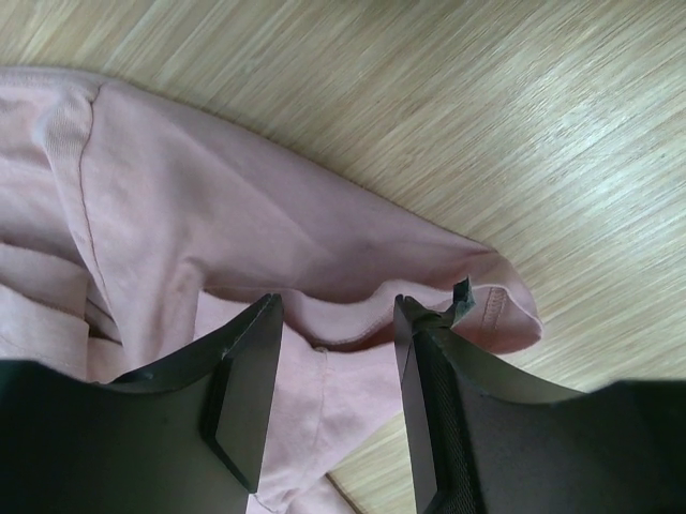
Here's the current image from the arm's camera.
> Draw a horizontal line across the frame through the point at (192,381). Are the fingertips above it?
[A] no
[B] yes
[B]
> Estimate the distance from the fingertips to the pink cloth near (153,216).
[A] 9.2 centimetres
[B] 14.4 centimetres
[A]
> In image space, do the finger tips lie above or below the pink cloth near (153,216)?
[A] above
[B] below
[B]
